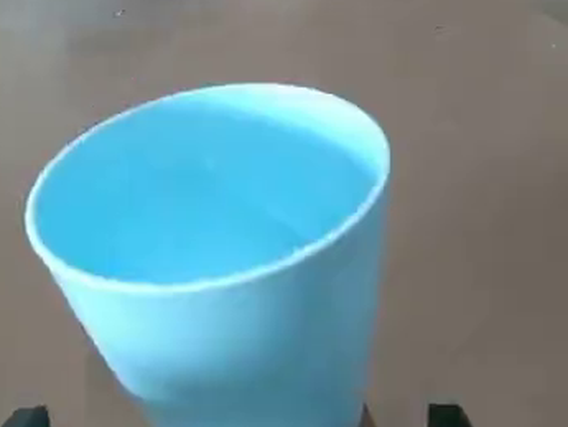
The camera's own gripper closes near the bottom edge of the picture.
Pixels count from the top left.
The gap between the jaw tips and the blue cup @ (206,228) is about 50 mm.
